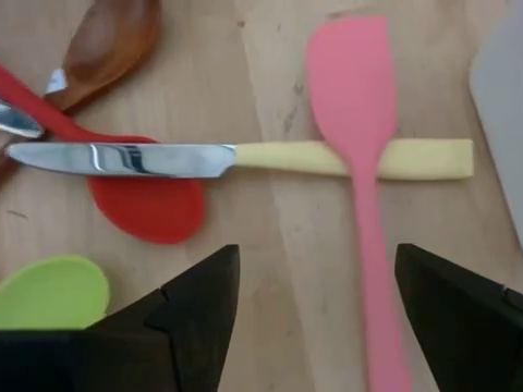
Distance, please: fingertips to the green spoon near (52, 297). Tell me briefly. I estimate 12.8 cm.
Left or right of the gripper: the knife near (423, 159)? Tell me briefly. Right, no doubt.
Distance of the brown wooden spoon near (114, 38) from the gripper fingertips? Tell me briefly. The fingertips are 16.4 cm from the brown wooden spoon near (114, 38).
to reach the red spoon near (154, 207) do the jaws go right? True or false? False.
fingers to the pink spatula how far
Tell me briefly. roughly 10.3 cm
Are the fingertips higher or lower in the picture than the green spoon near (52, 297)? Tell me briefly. In the picture, the fingertips appear higher than the green spoon near (52, 297).
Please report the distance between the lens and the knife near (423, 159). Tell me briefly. That's 16.9 cm.
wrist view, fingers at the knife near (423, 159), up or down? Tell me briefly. Should be up.
